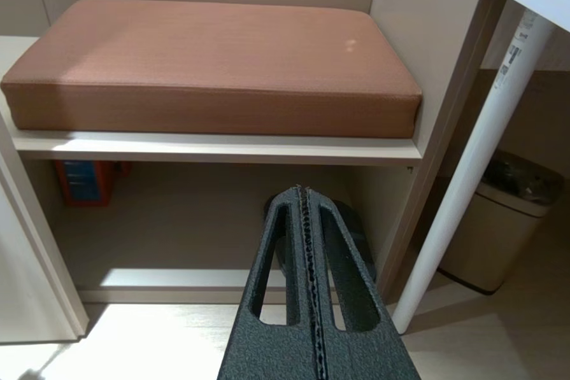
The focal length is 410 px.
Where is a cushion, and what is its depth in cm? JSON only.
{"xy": [142, 65], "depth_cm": 67.8}
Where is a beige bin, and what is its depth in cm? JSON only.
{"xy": [518, 190], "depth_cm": 83.6}
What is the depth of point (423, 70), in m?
0.681
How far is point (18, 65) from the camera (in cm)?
66.5
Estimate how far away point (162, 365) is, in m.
0.846
